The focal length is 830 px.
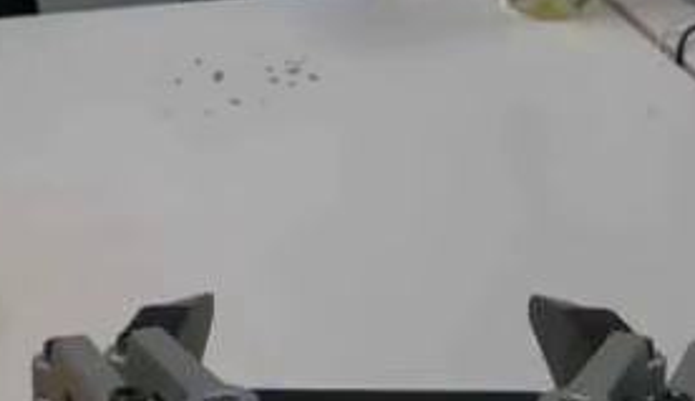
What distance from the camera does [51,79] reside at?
600 mm

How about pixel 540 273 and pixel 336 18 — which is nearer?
pixel 540 273

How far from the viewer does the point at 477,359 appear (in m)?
0.38

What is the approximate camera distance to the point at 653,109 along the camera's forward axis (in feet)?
1.80

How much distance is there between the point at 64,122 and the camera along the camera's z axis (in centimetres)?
55.2

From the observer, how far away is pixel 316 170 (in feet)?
1.63

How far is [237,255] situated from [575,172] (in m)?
0.20

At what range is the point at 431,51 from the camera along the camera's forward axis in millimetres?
629

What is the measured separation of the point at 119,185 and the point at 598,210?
0.903ft

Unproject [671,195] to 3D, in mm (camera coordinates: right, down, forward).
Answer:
(184, -4, 472)

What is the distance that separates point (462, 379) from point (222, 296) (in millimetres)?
122

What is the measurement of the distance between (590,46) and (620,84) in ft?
0.20

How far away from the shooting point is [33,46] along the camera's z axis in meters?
0.65

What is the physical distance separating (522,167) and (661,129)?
0.343ft

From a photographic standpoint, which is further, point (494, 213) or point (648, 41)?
point (648, 41)

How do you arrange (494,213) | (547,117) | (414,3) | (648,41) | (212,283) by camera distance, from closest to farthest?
(212,283) < (494,213) < (547,117) < (648,41) < (414,3)

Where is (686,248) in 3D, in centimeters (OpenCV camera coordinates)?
(17.5, 2.4, 43.3)

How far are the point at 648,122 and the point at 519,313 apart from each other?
210 mm

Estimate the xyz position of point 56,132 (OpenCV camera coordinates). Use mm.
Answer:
(-192, -45, 539)

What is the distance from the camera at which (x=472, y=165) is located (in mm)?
500

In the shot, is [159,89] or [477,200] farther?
[159,89]

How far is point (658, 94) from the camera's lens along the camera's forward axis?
0.57 metres

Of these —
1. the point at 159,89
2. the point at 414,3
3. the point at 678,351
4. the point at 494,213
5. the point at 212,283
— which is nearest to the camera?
the point at 678,351
